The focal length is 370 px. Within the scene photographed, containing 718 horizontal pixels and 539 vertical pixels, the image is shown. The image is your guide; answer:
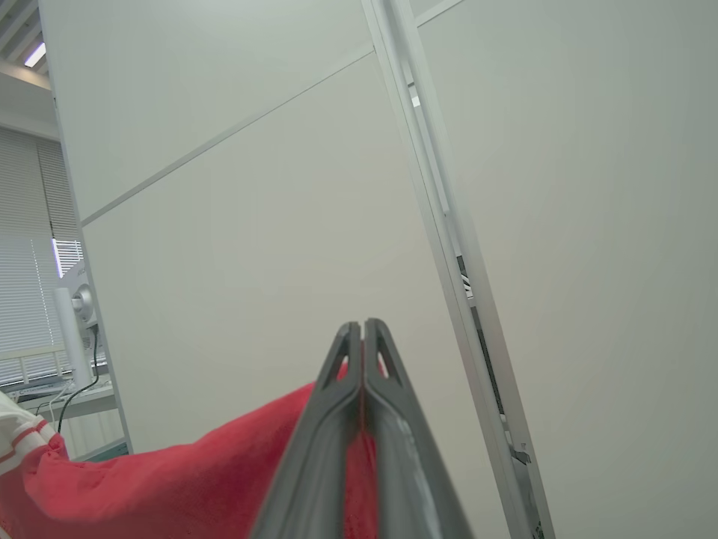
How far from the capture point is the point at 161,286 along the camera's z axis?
0.956m

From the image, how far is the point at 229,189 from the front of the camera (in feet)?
2.835

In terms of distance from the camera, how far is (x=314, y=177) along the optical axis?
0.736 meters

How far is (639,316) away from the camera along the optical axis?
514mm

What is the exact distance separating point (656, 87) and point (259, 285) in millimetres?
749

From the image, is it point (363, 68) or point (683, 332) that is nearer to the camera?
point (683, 332)

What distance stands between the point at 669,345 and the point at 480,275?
0.278 metres

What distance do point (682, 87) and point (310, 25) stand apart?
0.575 m

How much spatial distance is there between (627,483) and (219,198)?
0.941m

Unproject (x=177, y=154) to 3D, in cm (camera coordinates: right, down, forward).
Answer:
(-42.6, -26.8, 88.5)

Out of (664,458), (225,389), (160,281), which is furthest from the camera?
(160,281)

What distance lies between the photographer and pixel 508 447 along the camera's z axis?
587 millimetres

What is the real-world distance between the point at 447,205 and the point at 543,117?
0.629 ft

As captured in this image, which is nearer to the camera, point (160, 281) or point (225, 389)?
point (225, 389)

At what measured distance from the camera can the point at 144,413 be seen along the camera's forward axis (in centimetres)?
96.2

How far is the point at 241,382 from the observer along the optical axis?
0.826m

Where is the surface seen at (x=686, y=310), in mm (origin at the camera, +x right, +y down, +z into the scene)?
(448, 55, 489)

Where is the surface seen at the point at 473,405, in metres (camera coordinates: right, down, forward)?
(0.194, 0.232, 0.612)

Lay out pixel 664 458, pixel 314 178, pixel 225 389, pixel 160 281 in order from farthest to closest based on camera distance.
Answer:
pixel 160 281
pixel 225 389
pixel 314 178
pixel 664 458

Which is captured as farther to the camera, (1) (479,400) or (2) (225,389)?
(2) (225,389)

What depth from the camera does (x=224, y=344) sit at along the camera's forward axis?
0.853 metres

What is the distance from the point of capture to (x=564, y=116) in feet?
1.858

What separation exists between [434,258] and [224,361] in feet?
1.784
